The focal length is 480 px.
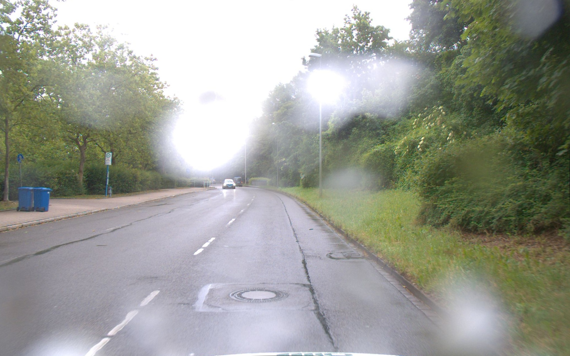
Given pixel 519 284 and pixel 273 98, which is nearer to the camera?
pixel 519 284

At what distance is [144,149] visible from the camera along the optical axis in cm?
5018

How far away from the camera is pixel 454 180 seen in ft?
37.3

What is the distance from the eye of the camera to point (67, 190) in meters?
35.2

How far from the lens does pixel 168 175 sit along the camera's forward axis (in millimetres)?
67018

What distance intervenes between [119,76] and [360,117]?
19.3 m

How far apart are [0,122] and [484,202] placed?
22877 mm

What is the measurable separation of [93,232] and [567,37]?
498 inches

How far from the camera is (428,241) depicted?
871cm

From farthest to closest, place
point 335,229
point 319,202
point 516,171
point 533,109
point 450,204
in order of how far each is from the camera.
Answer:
point 319,202, point 335,229, point 450,204, point 516,171, point 533,109

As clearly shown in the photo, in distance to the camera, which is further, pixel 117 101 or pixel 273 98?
pixel 273 98

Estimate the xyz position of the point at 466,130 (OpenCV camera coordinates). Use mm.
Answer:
(9899, -2410, 26834)

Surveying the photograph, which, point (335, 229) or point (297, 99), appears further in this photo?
point (297, 99)

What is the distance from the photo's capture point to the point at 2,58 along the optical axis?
17.6m

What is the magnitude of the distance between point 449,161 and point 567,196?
3.44m

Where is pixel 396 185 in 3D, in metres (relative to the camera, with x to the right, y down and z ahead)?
(6.07, 0.58, 27.30)

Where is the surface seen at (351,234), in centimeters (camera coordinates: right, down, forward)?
(162, 148, 1254)

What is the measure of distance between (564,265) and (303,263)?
13.8 feet

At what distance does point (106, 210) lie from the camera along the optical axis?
25.7 meters

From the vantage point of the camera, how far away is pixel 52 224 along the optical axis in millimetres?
18094

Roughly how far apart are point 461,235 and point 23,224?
14.9 metres

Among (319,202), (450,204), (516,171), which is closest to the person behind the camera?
(516,171)

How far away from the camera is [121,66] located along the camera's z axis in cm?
3540
